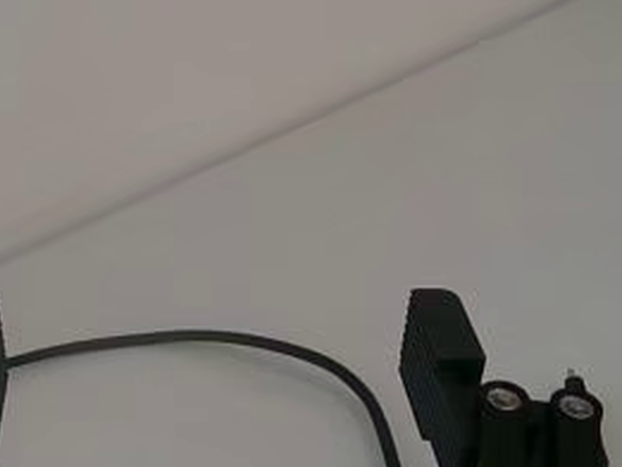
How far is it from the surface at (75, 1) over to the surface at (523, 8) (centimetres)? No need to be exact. approx. 35 cm
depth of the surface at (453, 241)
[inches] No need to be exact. approx. 18 in
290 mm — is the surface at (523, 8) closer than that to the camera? no
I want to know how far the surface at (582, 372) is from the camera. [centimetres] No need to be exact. approx. 36 cm
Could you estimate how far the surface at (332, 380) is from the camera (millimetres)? approx. 389 mm
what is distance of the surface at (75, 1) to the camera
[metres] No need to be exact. approx. 0.48 m
